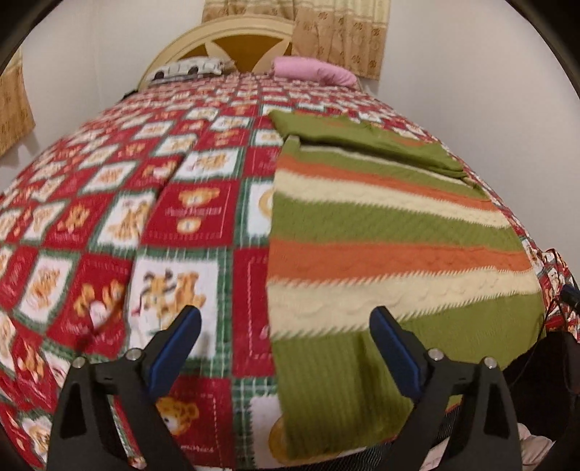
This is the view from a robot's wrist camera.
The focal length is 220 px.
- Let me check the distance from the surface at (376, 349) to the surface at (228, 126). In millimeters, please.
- Around 407 mm.
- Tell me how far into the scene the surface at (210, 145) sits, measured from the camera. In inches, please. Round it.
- It's 11 in away.
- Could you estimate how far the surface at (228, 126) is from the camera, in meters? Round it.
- Roughly 0.36 m.
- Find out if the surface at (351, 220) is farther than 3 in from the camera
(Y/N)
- Y.
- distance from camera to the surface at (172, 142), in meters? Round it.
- 0.31 m from the camera.
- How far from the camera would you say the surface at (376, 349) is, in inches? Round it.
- I'd estimate 5 in.
